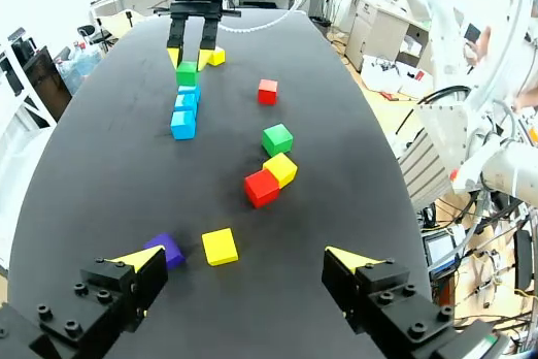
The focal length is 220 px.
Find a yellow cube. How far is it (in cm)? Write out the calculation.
Location: (219, 242)
Opposite edges: (205, 251), (234, 243)
Apparent size = √((234 - 205)² + (251 - 243)²) = 30 px
Actual size ≈ 3.0 cm
Depth = focal length × actual size / apparent size = 220 × 3.0 / 30 = 22.0 cm
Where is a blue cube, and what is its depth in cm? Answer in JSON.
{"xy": [182, 125], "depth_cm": 29.5}
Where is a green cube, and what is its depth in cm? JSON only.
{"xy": [276, 137], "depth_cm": 28.2}
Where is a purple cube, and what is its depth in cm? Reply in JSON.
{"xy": [175, 258], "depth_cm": 20.5}
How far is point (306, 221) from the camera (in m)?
0.251
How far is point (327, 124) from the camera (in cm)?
33.8
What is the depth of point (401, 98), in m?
1.622
